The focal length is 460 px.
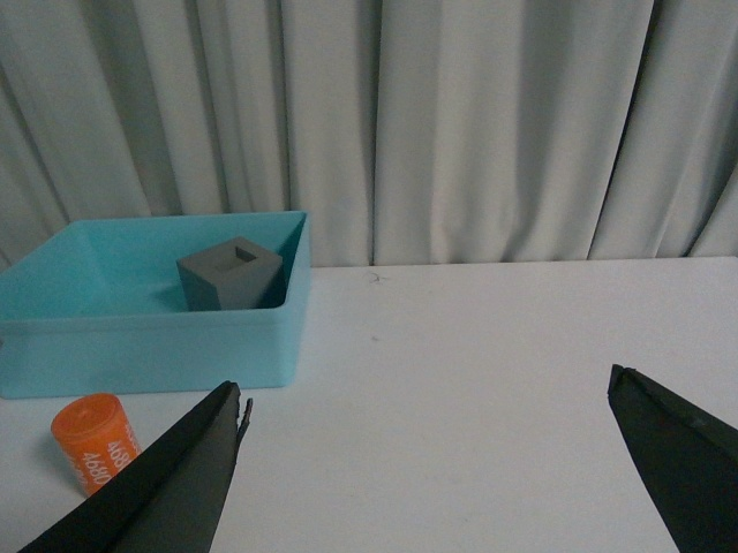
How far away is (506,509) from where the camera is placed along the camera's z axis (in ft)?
1.158

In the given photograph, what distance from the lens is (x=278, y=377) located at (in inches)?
18.30

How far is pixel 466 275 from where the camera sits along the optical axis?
666 millimetres

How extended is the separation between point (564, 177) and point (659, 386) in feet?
1.913

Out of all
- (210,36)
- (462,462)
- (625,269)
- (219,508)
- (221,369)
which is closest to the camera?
(219,508)

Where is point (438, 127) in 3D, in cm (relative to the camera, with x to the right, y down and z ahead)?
(8.5, -19.0, 56.2)

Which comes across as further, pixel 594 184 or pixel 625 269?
pixel 625 269

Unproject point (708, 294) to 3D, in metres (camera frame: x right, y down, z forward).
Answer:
(0.450, 0.016, 0.604)

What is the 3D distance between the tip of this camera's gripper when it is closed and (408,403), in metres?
0.368

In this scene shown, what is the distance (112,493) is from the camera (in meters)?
0.068

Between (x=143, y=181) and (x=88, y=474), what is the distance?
1.359 ft

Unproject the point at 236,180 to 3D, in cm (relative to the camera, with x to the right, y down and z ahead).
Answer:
(-17.7, -13.6, 61.2)

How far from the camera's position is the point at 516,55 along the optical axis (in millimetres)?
537

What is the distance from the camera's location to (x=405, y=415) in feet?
1.445

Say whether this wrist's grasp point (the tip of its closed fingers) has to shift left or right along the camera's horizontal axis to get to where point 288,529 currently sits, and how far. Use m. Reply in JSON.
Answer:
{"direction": "left", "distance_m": 0.069}

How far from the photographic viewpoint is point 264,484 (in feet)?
1.245

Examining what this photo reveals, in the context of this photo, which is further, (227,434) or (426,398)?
(426,398)

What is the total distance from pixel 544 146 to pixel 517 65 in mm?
108

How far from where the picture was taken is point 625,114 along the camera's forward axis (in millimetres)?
560

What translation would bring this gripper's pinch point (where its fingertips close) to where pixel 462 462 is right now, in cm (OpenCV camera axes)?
(7.2, 13.2, 29.1)

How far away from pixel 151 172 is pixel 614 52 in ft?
1.949

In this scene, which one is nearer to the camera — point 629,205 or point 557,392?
point 557,392

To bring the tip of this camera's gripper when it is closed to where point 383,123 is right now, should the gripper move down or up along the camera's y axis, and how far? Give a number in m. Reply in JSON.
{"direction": "up", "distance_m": 0.217}

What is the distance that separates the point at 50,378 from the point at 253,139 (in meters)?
0.346

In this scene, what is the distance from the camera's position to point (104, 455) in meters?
0.337

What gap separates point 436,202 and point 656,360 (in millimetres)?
323

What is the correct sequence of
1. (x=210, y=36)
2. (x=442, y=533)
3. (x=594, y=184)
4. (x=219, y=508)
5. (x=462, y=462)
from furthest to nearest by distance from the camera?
1. (x=594, y=184)
2. (x=210, y=36)
3. (x=462, y=462)
4. (x=442, y=533)
5. (x=219, y=508)
